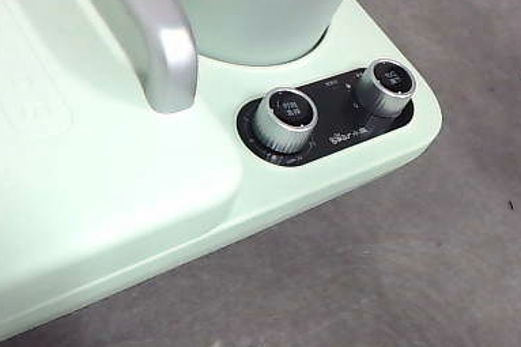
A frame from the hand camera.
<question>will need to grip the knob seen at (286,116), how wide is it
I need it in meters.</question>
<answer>0.033 m.</answer>
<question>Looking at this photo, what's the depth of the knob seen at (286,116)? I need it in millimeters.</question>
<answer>346 mm.</answer>
